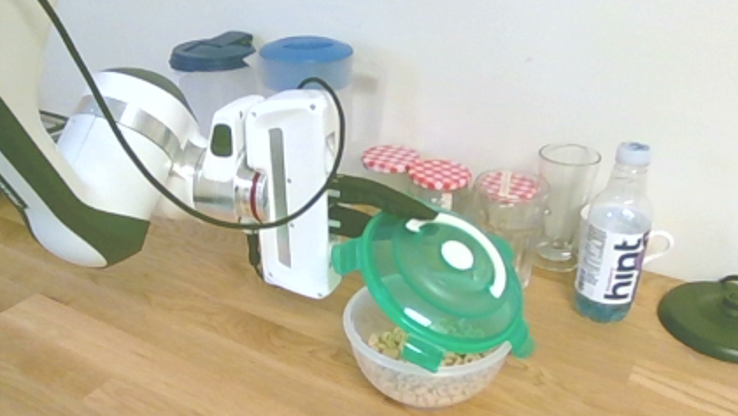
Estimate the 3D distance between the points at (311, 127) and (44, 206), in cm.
22.3
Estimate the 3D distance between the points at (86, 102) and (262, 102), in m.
0.148
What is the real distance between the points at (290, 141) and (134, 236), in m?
0.157
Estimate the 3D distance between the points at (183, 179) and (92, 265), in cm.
11.8
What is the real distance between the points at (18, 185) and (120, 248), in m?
0.100
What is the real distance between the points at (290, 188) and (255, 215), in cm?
4.5
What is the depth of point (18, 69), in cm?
42.7
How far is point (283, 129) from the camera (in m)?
0.607
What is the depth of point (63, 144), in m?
0.574
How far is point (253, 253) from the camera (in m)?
0.706
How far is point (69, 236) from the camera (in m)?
0.549
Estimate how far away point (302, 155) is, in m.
0.612
